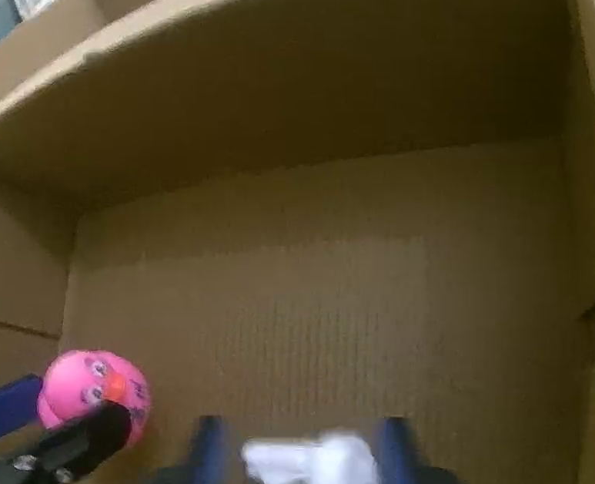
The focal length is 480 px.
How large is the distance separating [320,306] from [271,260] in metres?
0.033

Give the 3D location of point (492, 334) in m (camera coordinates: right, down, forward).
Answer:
(0.072, 0.033, 0.162)

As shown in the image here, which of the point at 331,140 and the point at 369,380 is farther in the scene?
the point at 331,140

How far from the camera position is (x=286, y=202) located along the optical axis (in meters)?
0.219

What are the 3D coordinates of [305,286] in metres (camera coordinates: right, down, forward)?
(0.004, 0.019, 0.201)

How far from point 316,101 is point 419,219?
0.063 meters

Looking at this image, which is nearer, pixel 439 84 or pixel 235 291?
pixel 439 84

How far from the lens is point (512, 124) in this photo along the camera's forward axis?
0.171 meters

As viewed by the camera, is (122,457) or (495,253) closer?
(495,253)

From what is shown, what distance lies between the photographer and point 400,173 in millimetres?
200

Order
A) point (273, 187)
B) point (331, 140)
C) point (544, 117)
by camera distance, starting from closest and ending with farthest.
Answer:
point (544, 117) → point (331, 140) → point (273, 187)

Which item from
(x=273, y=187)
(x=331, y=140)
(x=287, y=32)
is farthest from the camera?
(x=273, y=187)

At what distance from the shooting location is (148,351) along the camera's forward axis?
225 mm

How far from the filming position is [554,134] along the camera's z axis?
0.169m

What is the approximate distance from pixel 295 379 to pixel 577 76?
0.501 ft

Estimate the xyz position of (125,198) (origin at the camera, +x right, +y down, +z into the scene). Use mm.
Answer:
(-99, -27, 262)

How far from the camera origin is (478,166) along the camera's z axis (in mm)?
187

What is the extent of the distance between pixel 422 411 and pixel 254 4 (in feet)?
0.489

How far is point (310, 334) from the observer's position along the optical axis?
0.192m

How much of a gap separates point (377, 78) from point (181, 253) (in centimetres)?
13.3

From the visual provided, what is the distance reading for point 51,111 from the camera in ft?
0.579

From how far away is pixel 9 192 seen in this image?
23.4 centimetres

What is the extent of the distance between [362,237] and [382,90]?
64mm
